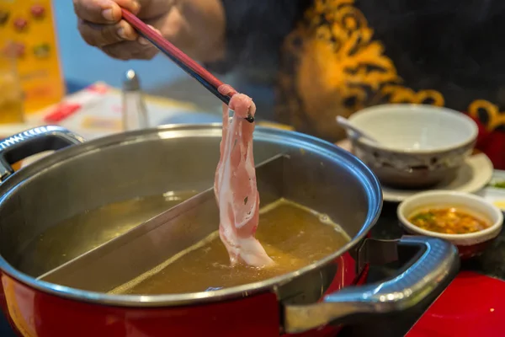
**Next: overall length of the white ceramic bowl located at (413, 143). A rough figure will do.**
12 cm

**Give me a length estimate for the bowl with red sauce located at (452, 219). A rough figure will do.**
9 cm

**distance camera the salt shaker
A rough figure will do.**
90 cm

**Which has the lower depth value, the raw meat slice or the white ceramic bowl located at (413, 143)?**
The raw meat slice

